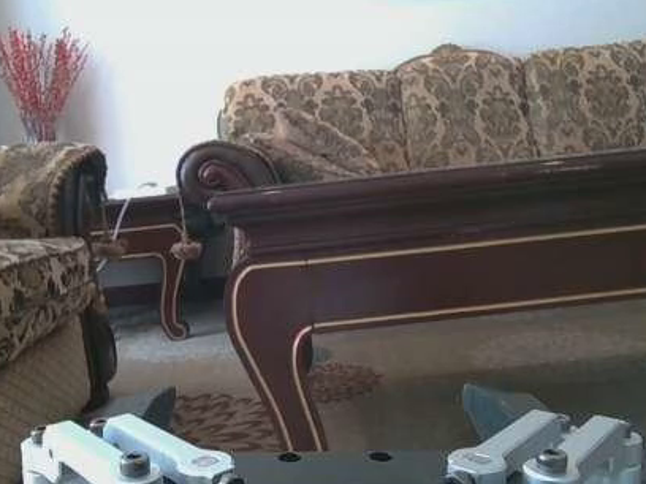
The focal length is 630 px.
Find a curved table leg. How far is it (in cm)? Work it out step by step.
Location: (271, 332)
Edge pixels: (243, 363), (311, 355)
Span in the image = sqrt((311 - 243)**2 + (363 - 355)**2) = 68 px
Physical span ~ 9.6 cm
Distance from the camera = focal length * physical span / span in the image = 630 * 9.6 / 68 = 88.9 cm
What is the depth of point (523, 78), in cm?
260.5
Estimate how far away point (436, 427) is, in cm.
123.5
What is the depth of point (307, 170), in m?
2.065
